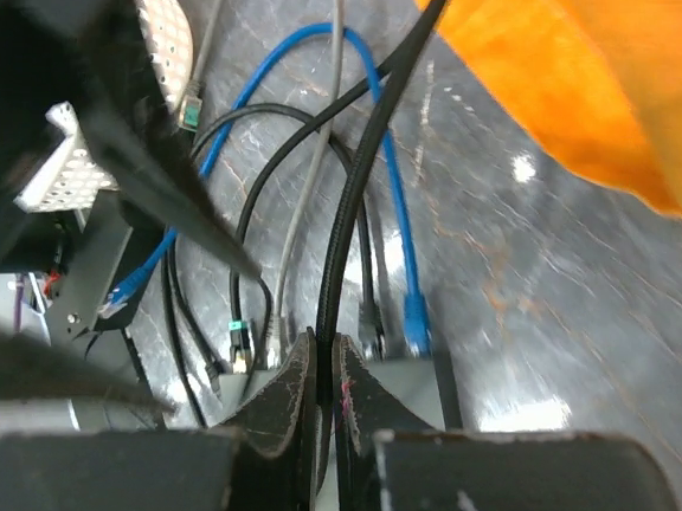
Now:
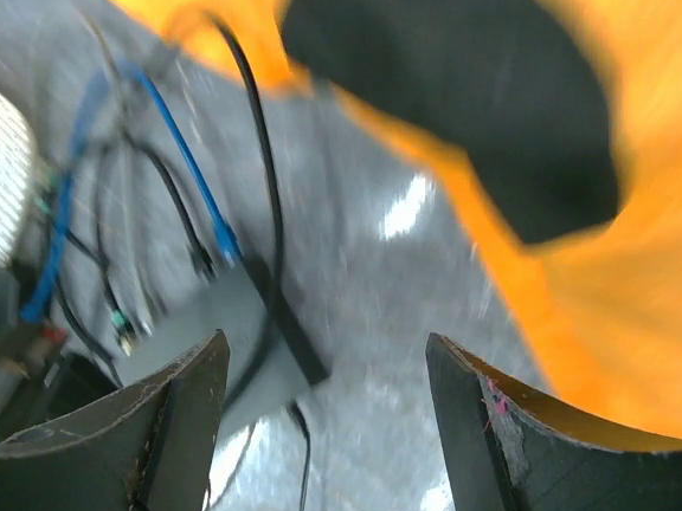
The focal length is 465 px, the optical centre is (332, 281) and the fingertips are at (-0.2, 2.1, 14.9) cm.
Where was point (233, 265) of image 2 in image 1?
[417, 356]
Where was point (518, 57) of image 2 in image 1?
out of view
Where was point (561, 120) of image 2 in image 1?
out of view
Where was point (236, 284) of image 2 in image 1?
[410, 378]
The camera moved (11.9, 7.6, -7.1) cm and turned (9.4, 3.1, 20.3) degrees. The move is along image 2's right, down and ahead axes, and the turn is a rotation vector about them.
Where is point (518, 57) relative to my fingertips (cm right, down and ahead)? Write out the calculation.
Match in image 1: out of view, so can't triangulate
Depth ≈ 13.1 cm
Right of the camera = (x - centre x) × depth / focal length = (518 - 332) × 13.1 / 465 = 5.2 cm
Down from the camera = (y - centre y) × depth / focal length = (57 - 281) × 13.1 / 465 = -6.3 cm
From the fingertips = (right, down, depth) - fingertips = (5.2, -6.3, 13.1) - (-0.2, 2.1, 14.9) = (5.4, -8.4, -1.8) cm
Between the fingers? no
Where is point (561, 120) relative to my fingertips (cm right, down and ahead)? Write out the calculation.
Match in image 1: out of view, so can't triangulate
Depth ≈ 13.0 cm
Right of the camera = (x - centre x) × depth / focal length = (561 - 332) × 13.0 / 465 = 6.4 cm
Down from the camera = (y - centre y) × depth / focal length = (120 - 281) × 13.0 / 465 = -4.5 cm
From the fingertips = (right, down, depth) - fingertips = (6.4, -4.5, 13.0) - (-0.2, 2.1, 14.9) = (6.6, -6.6, -1.9) cm
Between the fingers? no
